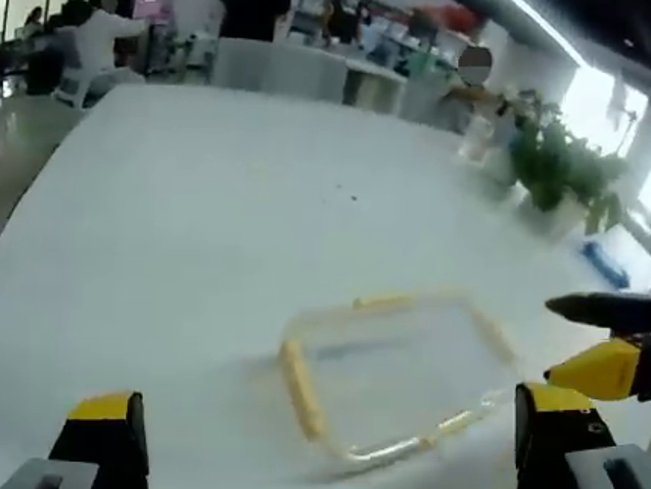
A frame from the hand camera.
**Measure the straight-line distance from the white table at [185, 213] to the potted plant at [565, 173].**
Approximately 78.1 cm

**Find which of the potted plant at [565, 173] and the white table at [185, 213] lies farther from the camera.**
The potted plant

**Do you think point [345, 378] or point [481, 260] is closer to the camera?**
Point [345, 378]

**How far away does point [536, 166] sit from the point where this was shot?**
Approximately 65.7 cm

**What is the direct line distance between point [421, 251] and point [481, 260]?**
Approximately 11.9 cm

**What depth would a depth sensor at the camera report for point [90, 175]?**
Approximately 37.2 cm

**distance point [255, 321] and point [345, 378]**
Approximately 9.5 cm

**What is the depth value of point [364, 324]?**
Approximately 31.2 cm

